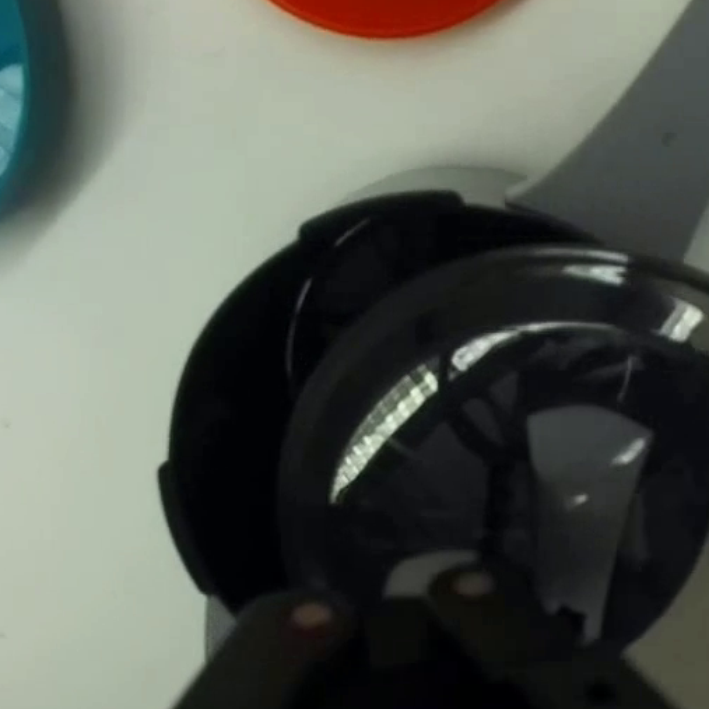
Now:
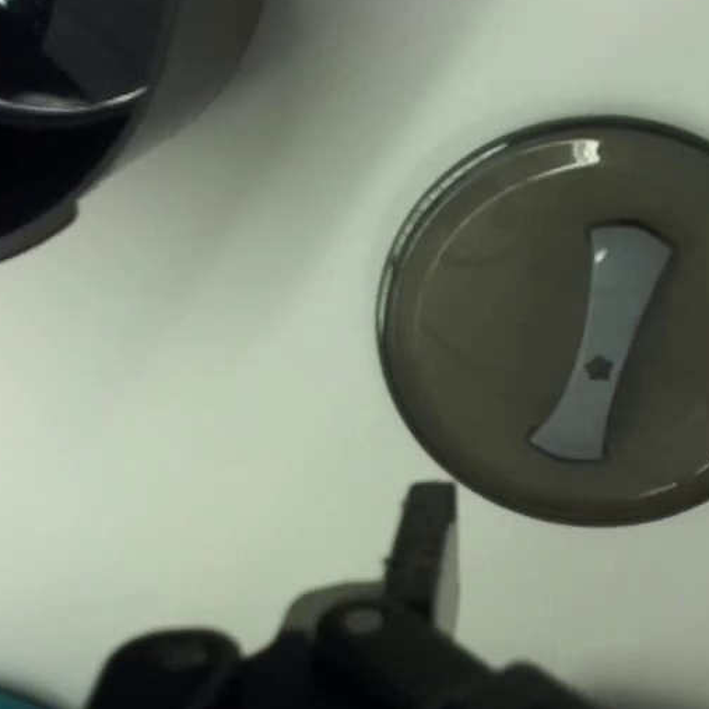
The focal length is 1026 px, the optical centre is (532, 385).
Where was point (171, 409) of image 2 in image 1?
hidden
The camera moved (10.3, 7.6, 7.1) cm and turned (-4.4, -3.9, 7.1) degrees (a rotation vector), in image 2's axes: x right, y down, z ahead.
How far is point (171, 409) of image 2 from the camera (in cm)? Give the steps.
Match in image 1: hidden, so can't triangulate
Estimated depth ~ 27.8 cm
